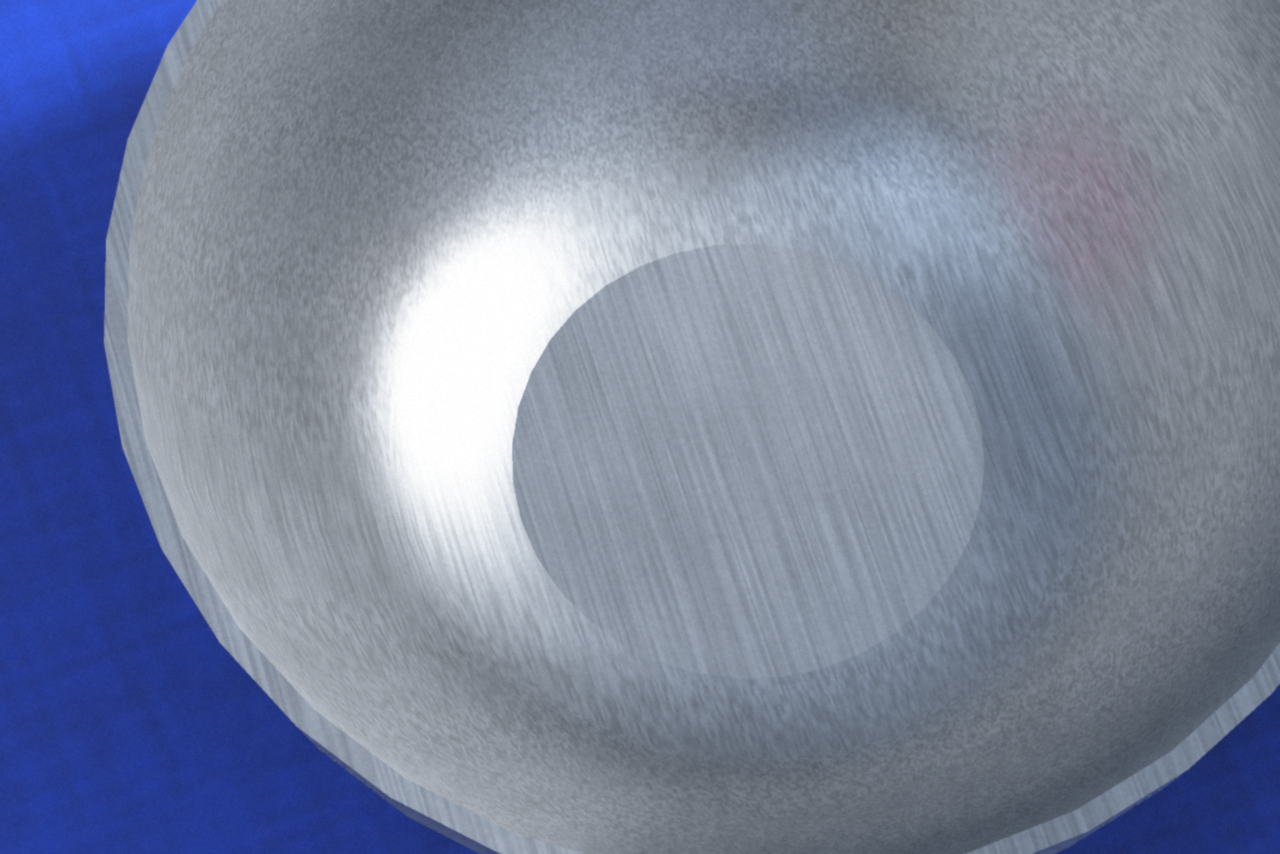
**Distance of the bowl at (719,404) relative to the point at (891,70)?
1: 1.6 in 2: 2.2 in 3: 3.1 in 4: 1.1 in**
2

**the depth at the bowl at (719,404)?
1: 7.0 in 2: 21.7 in 3: 12.4 in 4: 38.2 in**
2

**Does the point at (803,707) fall at a range of less than 13 in from the camera?
1: Yes 2: No**
2

